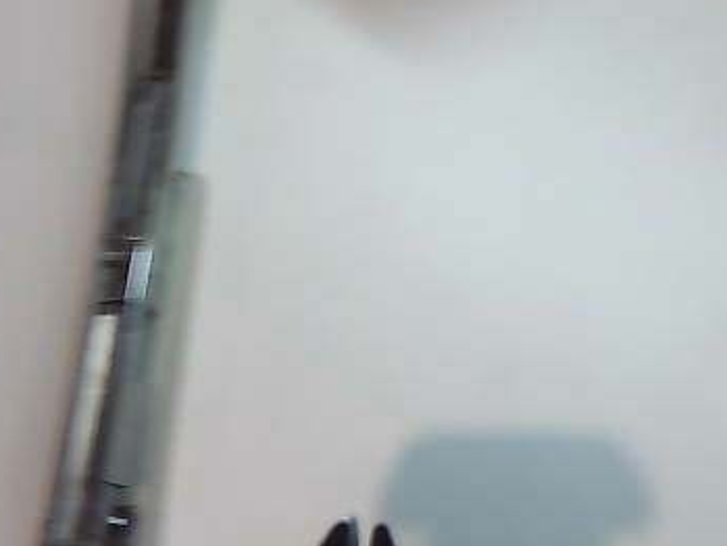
[INFO] depth reading for point <492, 42> (meters): 0.394
[INFO] camera depth of point <478, 436> (meters): 0.347
[INFO] point <528, 176> range from camera (meters): 0.376
[INFO] point <71, 159> range from camera (meters): 0.384
[INFO] point <369, 278> z-depth (meters): 0.366
